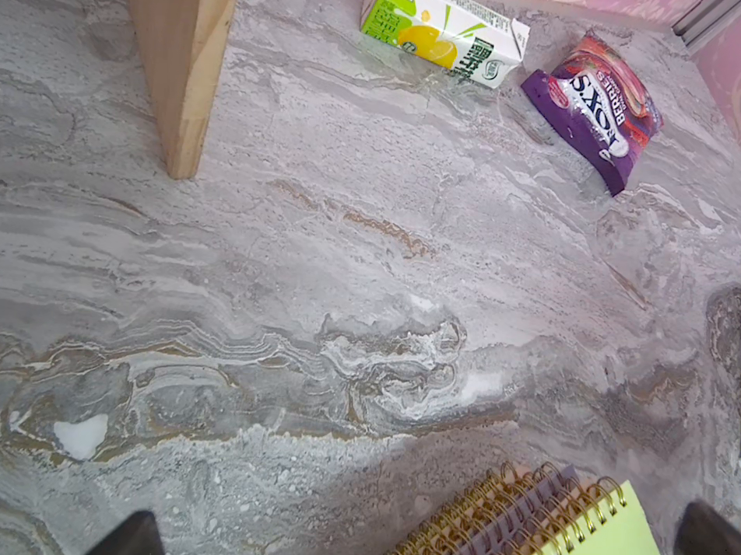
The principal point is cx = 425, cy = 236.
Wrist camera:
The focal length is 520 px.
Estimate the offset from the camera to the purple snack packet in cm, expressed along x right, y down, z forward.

(15.7, -11.8, 48.5)

